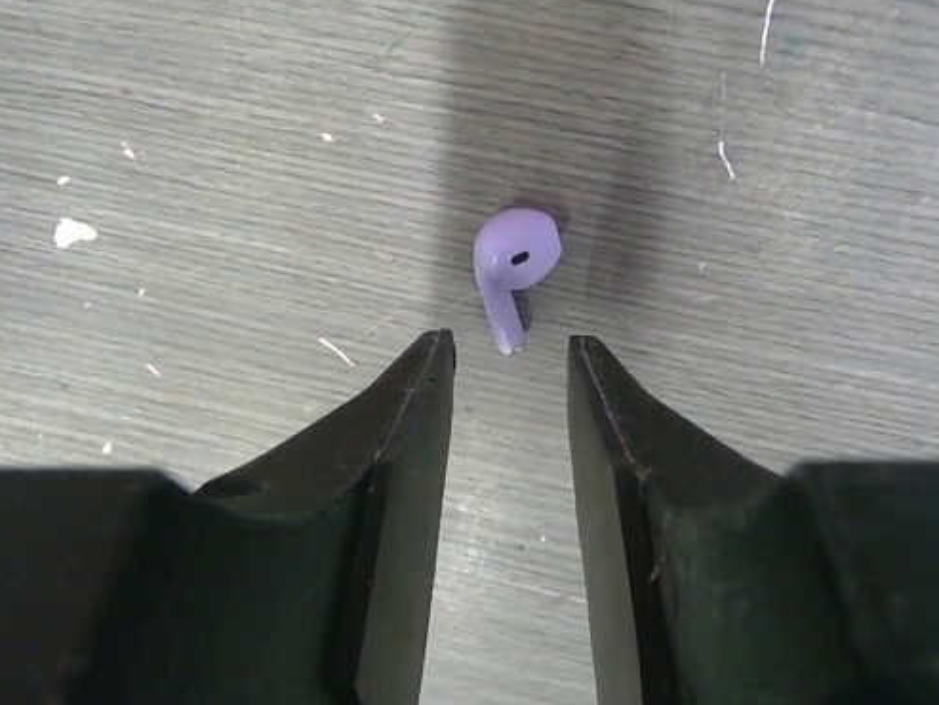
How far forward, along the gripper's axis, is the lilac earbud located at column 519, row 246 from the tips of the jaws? about 12 mm
